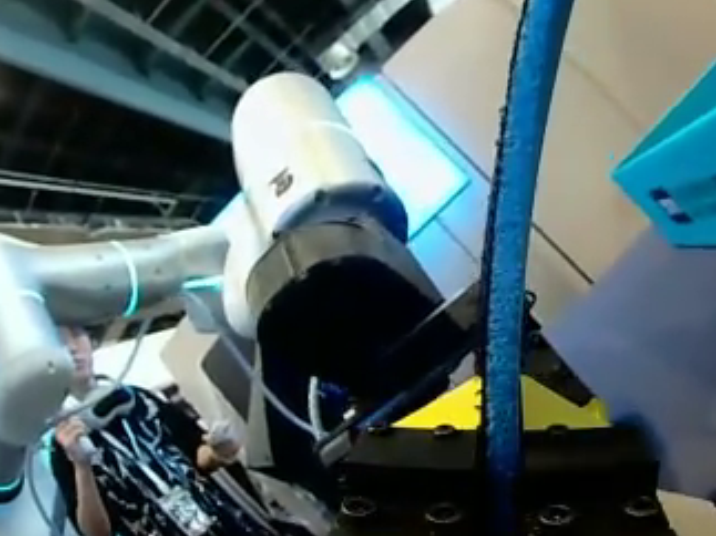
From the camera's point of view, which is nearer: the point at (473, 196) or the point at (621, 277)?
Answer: point at (621, 277)
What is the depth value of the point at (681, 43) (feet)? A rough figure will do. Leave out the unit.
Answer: 5
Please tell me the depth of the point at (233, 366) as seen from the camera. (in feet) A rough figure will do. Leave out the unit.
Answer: 8
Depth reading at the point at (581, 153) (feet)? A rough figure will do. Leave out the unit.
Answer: 6
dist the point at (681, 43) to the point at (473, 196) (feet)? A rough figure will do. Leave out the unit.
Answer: 4
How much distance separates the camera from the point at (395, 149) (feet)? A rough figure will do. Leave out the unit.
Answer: 6
